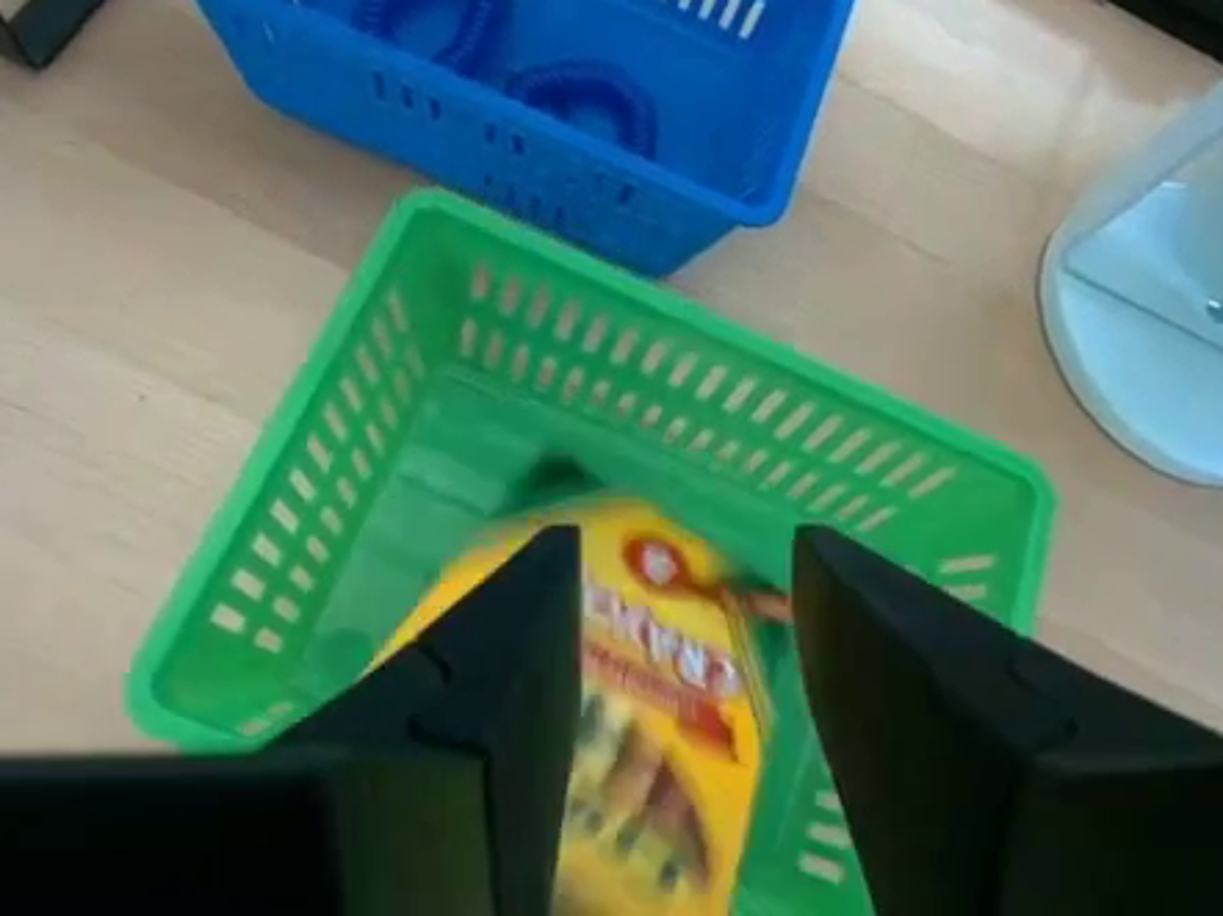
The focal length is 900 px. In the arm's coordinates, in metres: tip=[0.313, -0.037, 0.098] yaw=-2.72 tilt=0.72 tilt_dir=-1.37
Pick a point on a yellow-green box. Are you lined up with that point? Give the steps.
Yellow-green box: at (659, 668)
Going straight down, the gripper lands at: (600, 626)
Error right in the image ≈ 0.011 m
Error up in the image ≈ -0.008 m
Image right, in the arm's axes = (cos(yaw), sin(yaw)) = (cos(-2.72), sin(-2.72)) = (-0.912, -0.409)
Image up, in the arm's axes = (-sin(yaw), cos(yaw)) = (0.409, -0.912)
Move = error right * image right + error up * image up = 0.011 * (-0.912, -0.409) + (-0.008) * (0.409, -0.912) = (-0.013, 0.003) m
New position = tip + move = (0.313, -0.037) + (-0.013, 0.003) = (0.300, -0.034) m
Length of the move = sqrt((-0.013)^2 + 0.003^2) = 0.013 m
Lined up (within 0.02 m)? 0.013 < 0.02, so yes
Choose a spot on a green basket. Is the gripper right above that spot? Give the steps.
Green basket: at (424, 394)
Going straight down, the gripper lands at: (600, 626)
Error right in the image ≈ -0.038 m
Error up in the image ≈ 0.061 m
Image right, in the arm's axes = (cos(yaw), sin(yaw)) = (cos(-2.72), sin(-2.72)) = (-0.912, -0.409)
Image up, in the arm's axes = (-sin(yaw), cos(yaw)) = (0.409, -0.912)
Move = error right * image right + error up * image up = -0.038 * (-0.912, -0.409) + 0.061 * (0.409, -0.912) = (0.060, -0.040) m
New position = tip + move = (0.313, -0.037) + (0.060, -0.040) = (0.373, -0.077) m
Length of the move = sqrt(0.060^2 + (-0.040)^2) = 0.072 m
Lined up (within 0.02 m)? 0.072 >= 0.02, so no
